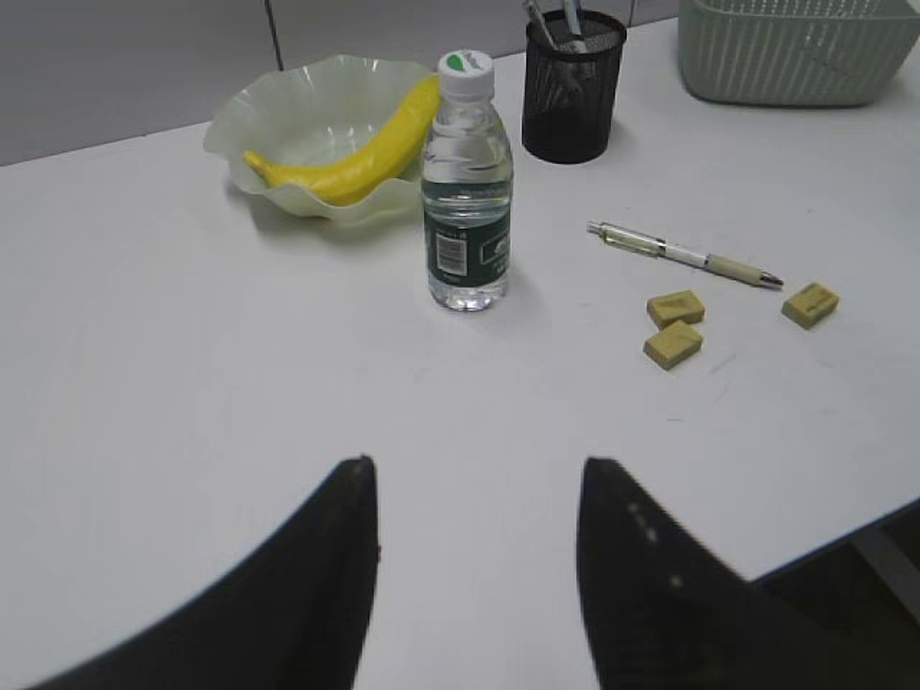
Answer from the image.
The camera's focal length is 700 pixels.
Q1. If the bottle at pixel (467, 166) slides right in the image, does the sideways gap between it and the grey pen at pixel (630, 240) get smaller?
A1. Yes

Q2. For someone behind the camera facing the same way, is the grey pen at pixel (630, 240) on their right-hand side?
A2. Yes

